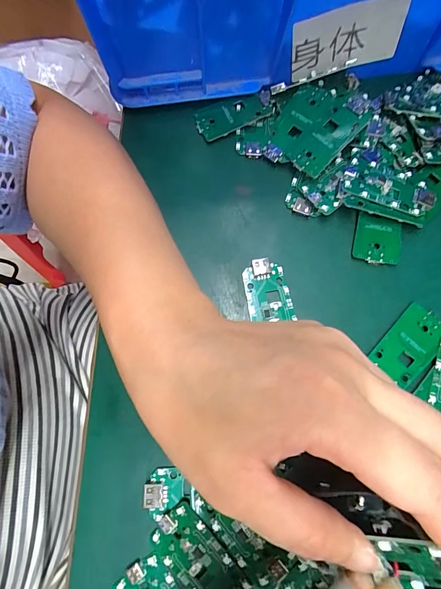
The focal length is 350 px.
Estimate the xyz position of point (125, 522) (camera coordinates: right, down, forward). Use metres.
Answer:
(-0.057, 0.135, 0.206)

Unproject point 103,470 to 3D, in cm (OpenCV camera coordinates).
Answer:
(-7.3, 11.0, 21.6)

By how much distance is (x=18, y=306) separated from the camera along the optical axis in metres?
0.364

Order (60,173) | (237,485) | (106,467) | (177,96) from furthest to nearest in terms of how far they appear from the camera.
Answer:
1. (177,96)
2. (106,467)
3. (60,173)
4. (237,485)

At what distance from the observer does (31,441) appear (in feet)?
0.891

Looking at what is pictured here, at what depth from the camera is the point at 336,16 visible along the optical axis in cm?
24.0

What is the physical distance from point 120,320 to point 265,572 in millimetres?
160

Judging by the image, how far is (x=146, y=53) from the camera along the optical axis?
24.7cm

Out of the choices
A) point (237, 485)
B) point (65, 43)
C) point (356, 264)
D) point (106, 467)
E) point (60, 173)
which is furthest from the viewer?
point (65, 43)

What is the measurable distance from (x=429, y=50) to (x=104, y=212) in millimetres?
282

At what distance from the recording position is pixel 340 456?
99 millimetres

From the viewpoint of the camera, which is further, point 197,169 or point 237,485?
point 197,169

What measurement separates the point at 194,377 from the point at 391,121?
10.39 inches

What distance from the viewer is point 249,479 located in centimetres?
10.9

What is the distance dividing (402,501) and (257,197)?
21.5cm

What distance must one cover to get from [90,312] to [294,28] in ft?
0.985

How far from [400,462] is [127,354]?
0.098 m

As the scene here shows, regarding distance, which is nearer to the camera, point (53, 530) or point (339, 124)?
point (339, 124)

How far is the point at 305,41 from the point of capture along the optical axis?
0.254 metres

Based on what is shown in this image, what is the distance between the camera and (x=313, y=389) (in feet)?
0.330

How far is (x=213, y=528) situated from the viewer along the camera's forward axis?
0.197 metres

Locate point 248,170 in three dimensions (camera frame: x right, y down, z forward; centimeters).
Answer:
(2.2, -9.7, 27.1)
